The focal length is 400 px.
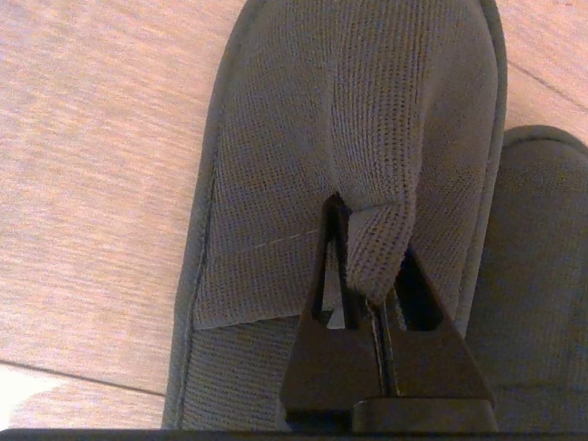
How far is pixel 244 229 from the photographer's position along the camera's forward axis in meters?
0.141

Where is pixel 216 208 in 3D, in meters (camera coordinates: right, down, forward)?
(-0.028, -0.004, 0.145)

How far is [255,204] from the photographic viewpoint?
0.461 feet

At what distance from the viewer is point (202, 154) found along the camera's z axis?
0.151 m

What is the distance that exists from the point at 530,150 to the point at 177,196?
162 mm

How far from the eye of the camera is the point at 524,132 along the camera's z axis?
0.188 m

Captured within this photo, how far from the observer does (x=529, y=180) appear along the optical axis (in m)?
0.170

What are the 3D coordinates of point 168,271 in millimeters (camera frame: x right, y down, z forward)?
(-48, 19, 155)

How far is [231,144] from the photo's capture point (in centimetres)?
14.6

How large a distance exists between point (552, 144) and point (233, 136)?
0.503ft

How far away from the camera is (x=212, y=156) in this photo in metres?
0.149

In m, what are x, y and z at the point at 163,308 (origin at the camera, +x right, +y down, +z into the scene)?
(-0.049, 0.033, 0.155)

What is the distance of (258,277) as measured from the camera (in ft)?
0.445

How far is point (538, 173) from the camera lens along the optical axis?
171 millimetres
